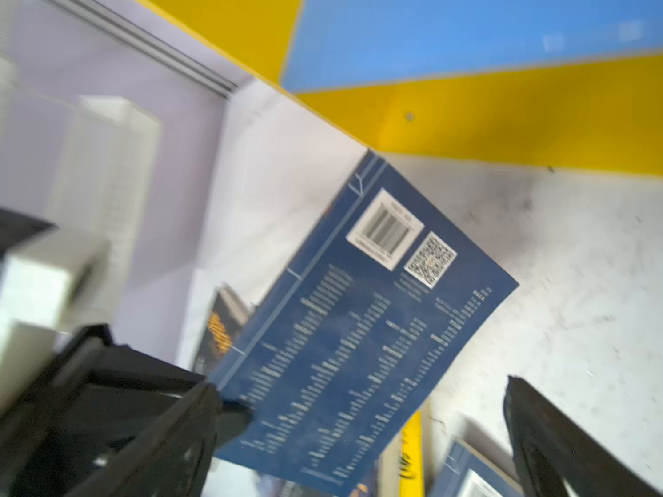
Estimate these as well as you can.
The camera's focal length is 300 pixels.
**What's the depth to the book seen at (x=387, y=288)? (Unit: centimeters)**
About 16.0 cm from the camera.

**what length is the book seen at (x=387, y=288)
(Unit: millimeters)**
Around 177 mm long.

